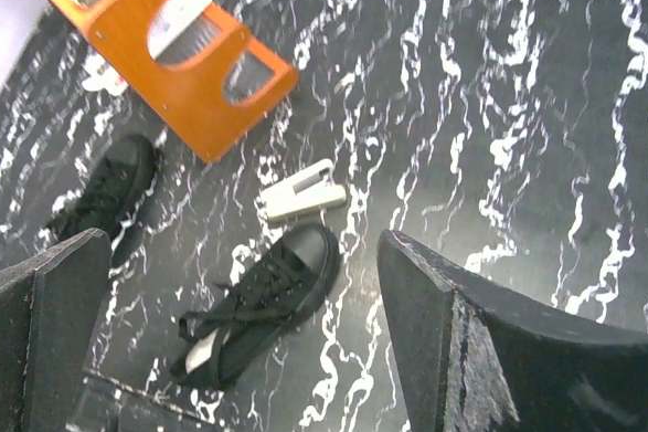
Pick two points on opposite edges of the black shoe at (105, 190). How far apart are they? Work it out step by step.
True span: about 7.9 cm
Endpoints: (90, 178), (133, 213)
Apparent span = sqrt((133 - 90)^2 + (213 - 178)^2) = 55 px
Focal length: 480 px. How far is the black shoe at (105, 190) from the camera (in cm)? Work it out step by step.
Depth = focal length * true span / apparent span = 480 * 7.9 / 55 = 68.9 cm
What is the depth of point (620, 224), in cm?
52.6
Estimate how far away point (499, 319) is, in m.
0.074
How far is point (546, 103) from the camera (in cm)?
60.0
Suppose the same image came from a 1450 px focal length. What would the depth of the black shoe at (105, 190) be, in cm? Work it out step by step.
Depth = focal length * true span / apparent span = 1450 * 7.9 / 55 = 208.3 cm
